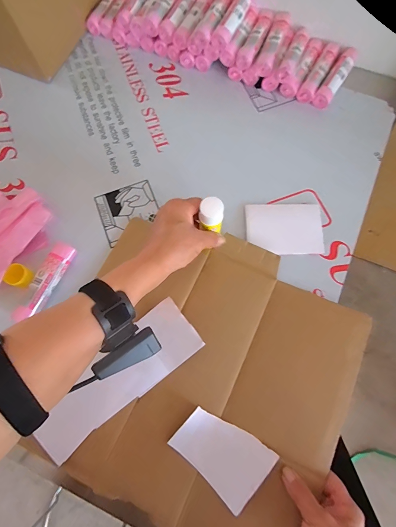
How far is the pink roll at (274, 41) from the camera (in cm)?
50.3
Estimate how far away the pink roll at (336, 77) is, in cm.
50.7
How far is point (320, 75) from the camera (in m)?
0.502
